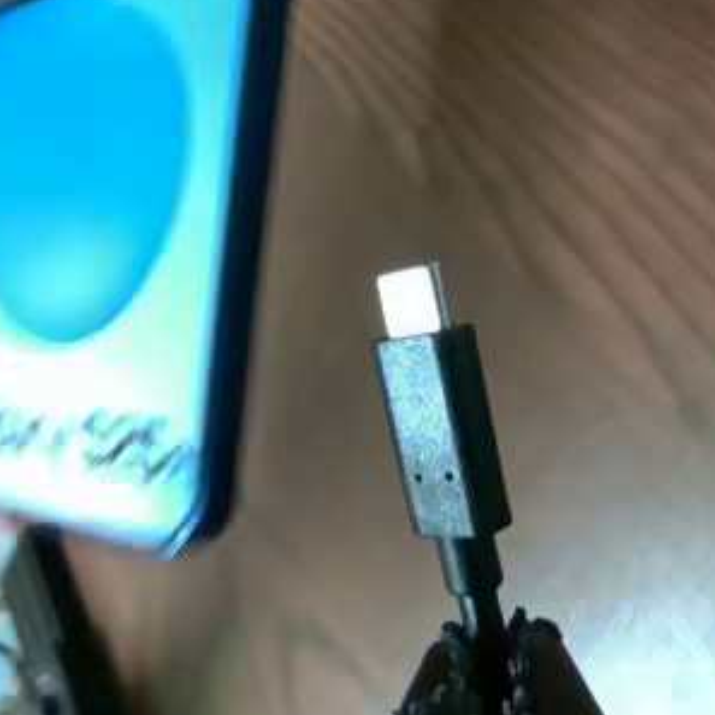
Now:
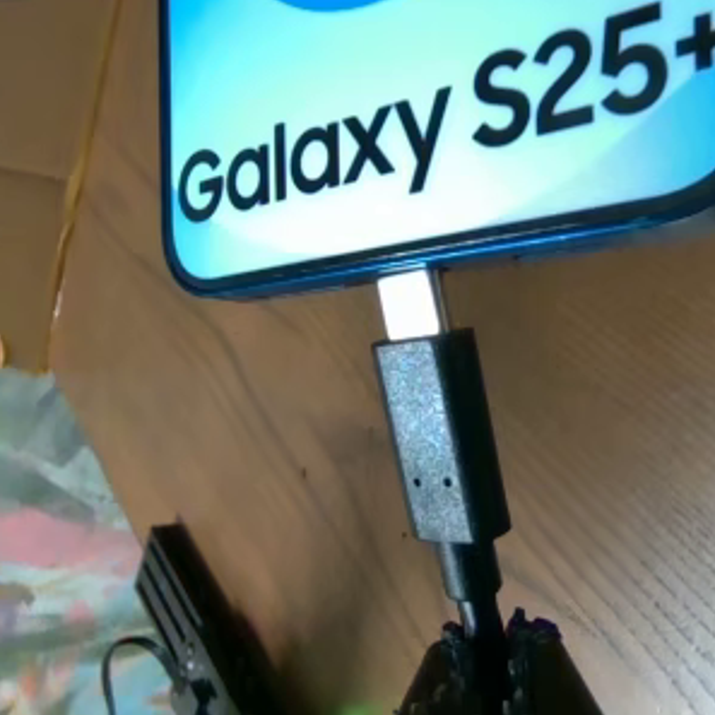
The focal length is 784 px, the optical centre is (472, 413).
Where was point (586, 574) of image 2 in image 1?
hidden
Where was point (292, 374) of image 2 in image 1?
hidden
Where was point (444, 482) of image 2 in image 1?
moved
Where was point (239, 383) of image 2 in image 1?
hidden
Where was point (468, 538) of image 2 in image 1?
on the gripper
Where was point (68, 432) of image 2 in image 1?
out of view
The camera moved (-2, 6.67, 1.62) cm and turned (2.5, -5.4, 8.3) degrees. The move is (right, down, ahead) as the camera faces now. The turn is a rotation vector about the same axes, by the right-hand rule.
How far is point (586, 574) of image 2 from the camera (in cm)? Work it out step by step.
Same point in image 1: hidden, so can't triangulate
Depth by eye: about 31.2 cm
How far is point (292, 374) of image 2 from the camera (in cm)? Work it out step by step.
Same point in image 1: hidden, so can't triangulate
Depth by eye: about 47.2 cm
